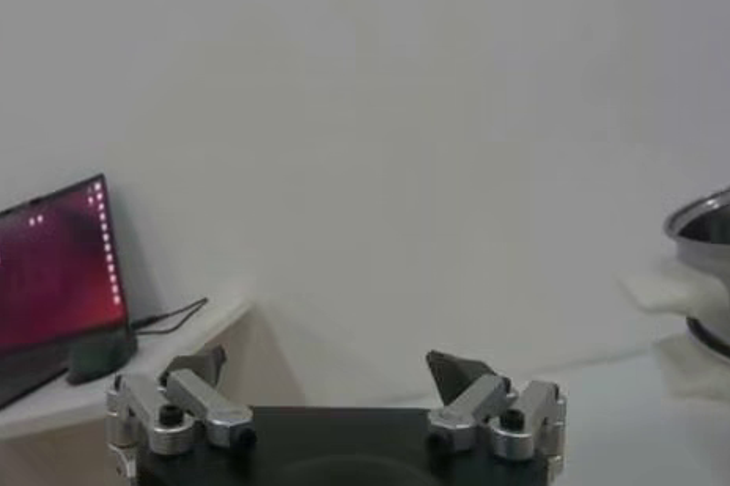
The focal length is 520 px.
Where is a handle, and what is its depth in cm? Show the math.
Pixel: (680, 290)
Edge pixels: (620, 281), (729, 292)
Size in pixels = sqrt((729 - 620)^2 + (292 - 281)^2) = 110 px
Actual size: about 7.0 cm
Depth = focal length * actual size / size in pixels = 520 * 7.0 / 110 = 33.1 cm
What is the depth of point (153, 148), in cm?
81.7
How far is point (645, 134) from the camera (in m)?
0.621
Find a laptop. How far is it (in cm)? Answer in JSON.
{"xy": [33, 272], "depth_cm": 87.5}
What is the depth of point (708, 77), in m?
0.590
